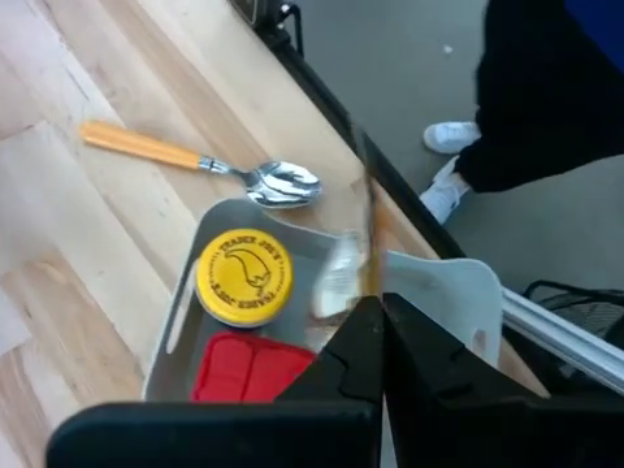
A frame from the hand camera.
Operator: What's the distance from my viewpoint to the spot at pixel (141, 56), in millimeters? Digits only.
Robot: 367
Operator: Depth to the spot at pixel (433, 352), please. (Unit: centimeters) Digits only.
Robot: 7.2
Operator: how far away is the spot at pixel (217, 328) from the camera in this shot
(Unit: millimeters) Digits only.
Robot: 305
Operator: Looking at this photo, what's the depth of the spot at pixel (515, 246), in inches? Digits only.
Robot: 50.6
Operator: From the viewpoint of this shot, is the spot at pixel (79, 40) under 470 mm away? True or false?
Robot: True
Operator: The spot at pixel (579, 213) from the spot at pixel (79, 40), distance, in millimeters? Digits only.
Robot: 1477
